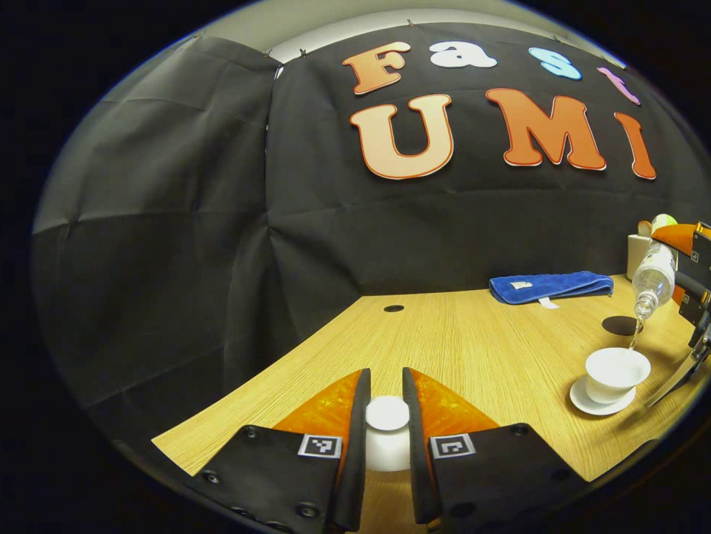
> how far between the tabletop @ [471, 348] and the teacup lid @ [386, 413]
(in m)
0.314 m.
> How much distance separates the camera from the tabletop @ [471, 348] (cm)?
34.1 cm.
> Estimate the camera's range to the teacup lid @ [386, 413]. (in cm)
9.4 cm.
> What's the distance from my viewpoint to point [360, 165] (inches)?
25.9 in.
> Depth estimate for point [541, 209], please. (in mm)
491 mm.
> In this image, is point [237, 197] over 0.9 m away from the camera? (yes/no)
No.
